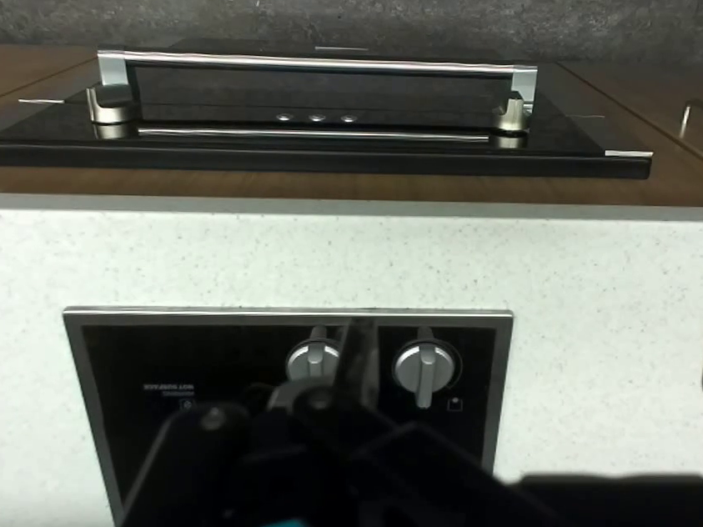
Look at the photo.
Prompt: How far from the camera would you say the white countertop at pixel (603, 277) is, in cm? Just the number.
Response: 39.5

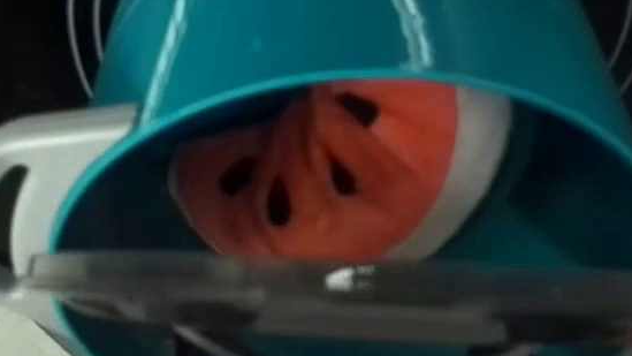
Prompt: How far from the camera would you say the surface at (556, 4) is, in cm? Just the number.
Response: 15.3

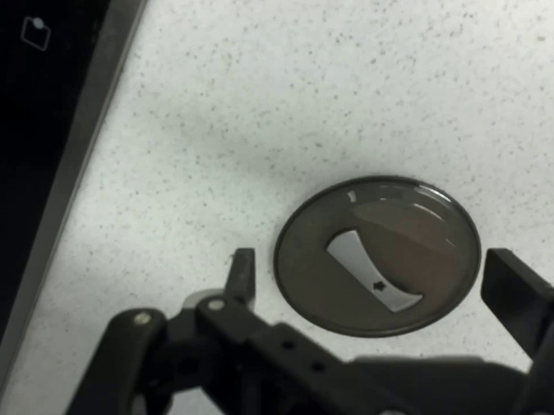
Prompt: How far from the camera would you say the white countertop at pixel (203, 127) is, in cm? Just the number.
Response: 19.9

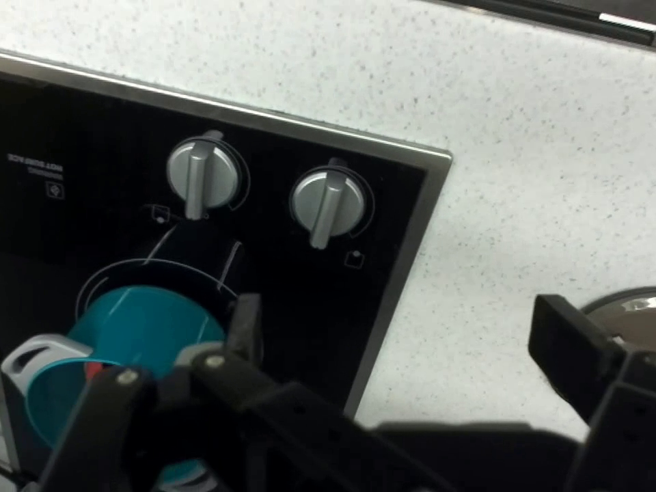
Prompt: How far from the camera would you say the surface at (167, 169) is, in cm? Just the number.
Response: 28.6

